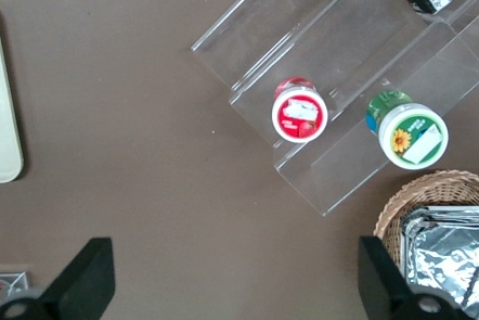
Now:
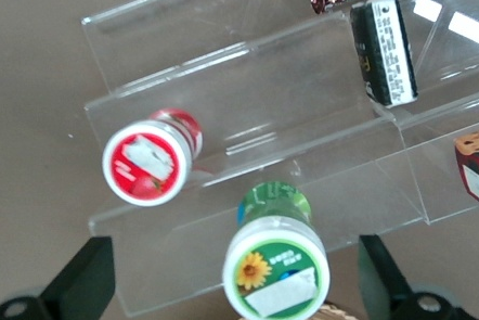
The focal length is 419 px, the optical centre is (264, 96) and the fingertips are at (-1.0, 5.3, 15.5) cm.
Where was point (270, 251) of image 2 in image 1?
[406, 125]
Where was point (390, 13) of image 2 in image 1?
out of view
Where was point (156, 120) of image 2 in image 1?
[291, 87]
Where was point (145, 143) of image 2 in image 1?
[295, 102]
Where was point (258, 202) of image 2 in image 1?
[378, 108]
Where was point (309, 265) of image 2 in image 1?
[431, 123]
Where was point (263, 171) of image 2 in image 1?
[364, 95]
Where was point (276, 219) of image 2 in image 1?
[401, 107]
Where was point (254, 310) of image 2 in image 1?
[410, 162]
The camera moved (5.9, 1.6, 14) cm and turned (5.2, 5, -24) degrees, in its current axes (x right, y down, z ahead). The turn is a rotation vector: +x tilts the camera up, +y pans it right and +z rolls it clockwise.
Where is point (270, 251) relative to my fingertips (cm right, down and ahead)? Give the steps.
Same point in image 1: (406, 125)
Lens distortion: small
With the camera's turn undone = (406, 125) rotated by (-5.2, -5, 24) degrees = (338, 209)
Parallax in x = 338 - 270 = 68 px
Pixels from centre = 338 - 264 = 74 px
Depth = (focal length * move right - pixels from centre * move ahead) / parallax = (419 * 5.9 - 74 * 14) / 68 = (2472.1 - 1036) / 68 = 1436.1 / 68 = 21.1 cm
Right of the camera = (x - centre x) * depth / focal length = (270 - 264) * 21.1 / 419 = 0.3 cm
Down from the camera = (y - centre y) * depth / focal length = (251 - 96) * 21.1 / 419 = 7.8 cm
From the fingertips = (right, down, depth) - fingertips = (0.3, 7.8, 21.1) - (-1.0, 5.3, 15.5) = (1.3, 2.5, 5.6) cm
Between the fingers? no
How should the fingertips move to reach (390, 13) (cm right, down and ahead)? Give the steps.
Same point in image 1: out of view, so can't triangulate
Depth by eye: about 28.3 cm
Right of the camera = (x - centre x) * depth / focal length = (390 - 264) * 28.3 / 419 = 8.5 cm
Down from the camera = (y - centre y) * depth / focal length = (13 - 96) * 28.3 / 419 = -5.6 cm
From the fingertips = (right, down, depth) - fingertips = (8.5, -5.6, 28.3) - (-1.0, 5.3, 15.5) = (9.5, -10.9, 12.8) cm
Between the fingers? no
